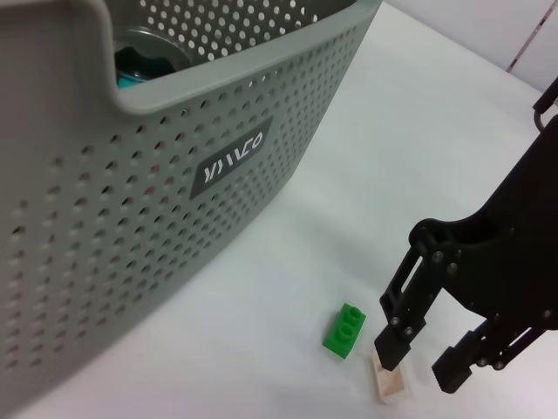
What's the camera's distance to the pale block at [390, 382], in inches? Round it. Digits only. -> 12
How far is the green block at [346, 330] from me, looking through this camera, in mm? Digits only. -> 309
